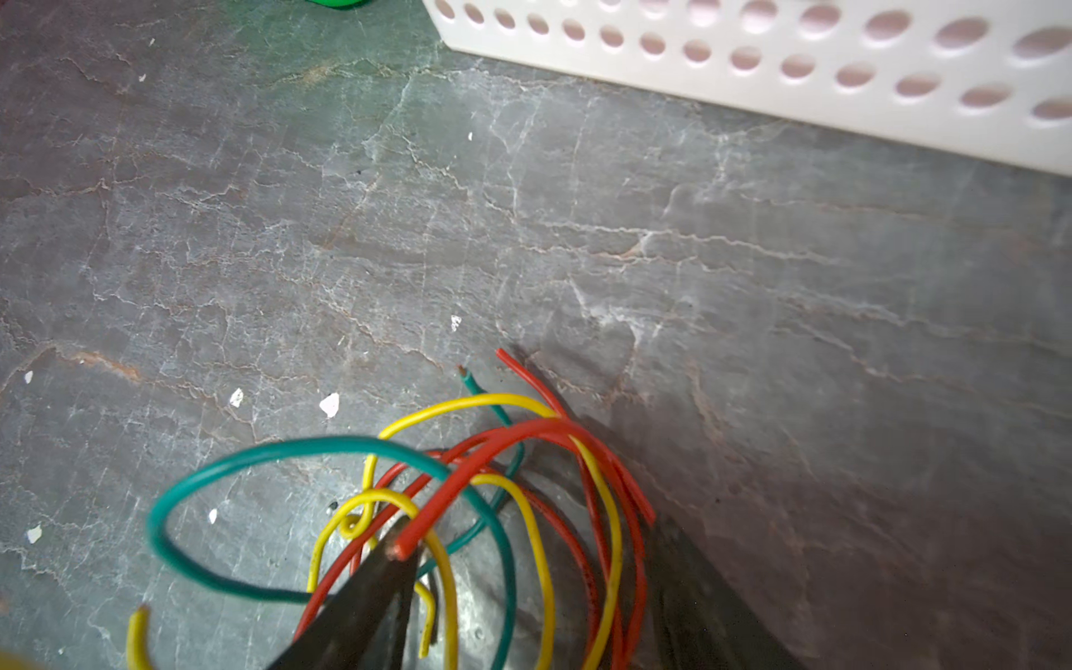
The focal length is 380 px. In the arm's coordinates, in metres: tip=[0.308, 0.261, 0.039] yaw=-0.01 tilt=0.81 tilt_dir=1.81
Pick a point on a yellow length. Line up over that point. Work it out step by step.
Yellow length: pixel (381, 494)
Going straight down, the gripper lands at: (550, 527)
Offset right in the picture ≈ -0.045 m
Offset up in the picture ≈ 0.010 m
Picture right, in the arm's axes = (cos(yaw), sin(yaw)) = (cos(-0.01), sin(-0.01)) = (1.000, -0.010)
Picture up, in the arm's axes = (-sin(yaw), cos(yaw)) = (0.010, 1.000)
Move = offset right · picture right + offset up · picture up = -0.045 · (1.000, -0.010) + 0.010 · (0.010, 1.000) = (-0.045, 0.010) m
New position = tip + move = (0.308, 0.261) + (-0.045, 0.010) = (0.263, 0.271) m
Length of the move = √((-0.045)² + 0.010²) = 0.046 m
Lined up before moving (within 0.02 m)? 0.046 ≥ 0.02, so no
